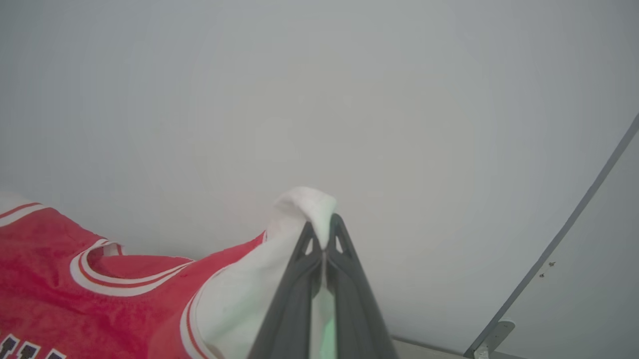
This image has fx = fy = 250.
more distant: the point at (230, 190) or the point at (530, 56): point at (230, 190)
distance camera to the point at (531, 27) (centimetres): 30
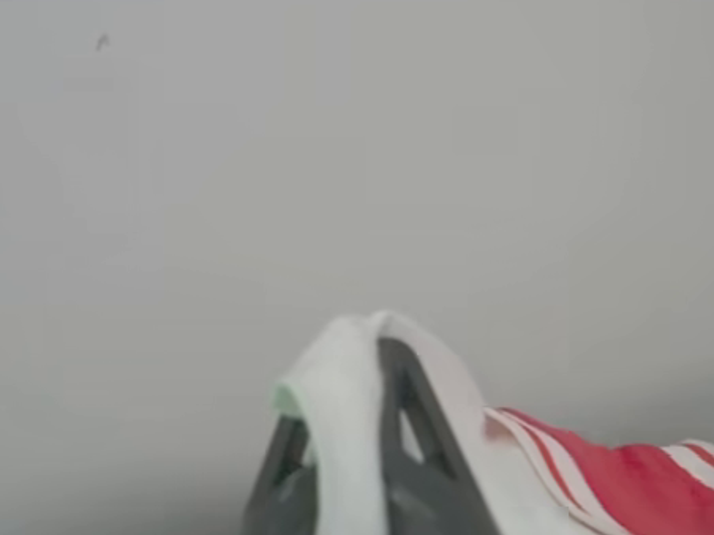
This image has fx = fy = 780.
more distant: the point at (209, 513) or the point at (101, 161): point at (209, 513)
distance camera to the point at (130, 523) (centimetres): 62
